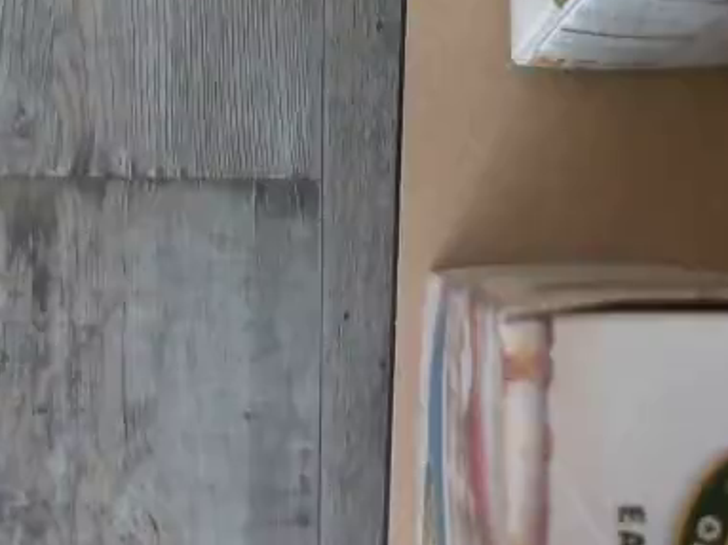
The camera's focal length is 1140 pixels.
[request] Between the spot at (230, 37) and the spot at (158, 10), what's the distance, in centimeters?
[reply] 2.6 cm.
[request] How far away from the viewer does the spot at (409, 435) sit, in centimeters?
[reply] 31.0 cm.
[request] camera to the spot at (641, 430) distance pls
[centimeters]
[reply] 11.2 cm.
